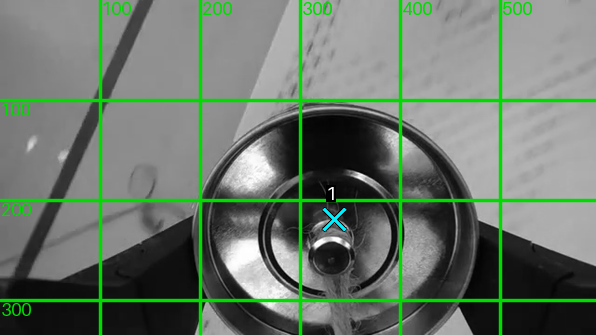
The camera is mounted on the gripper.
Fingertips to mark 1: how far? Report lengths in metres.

My estimate: 0.024 m.

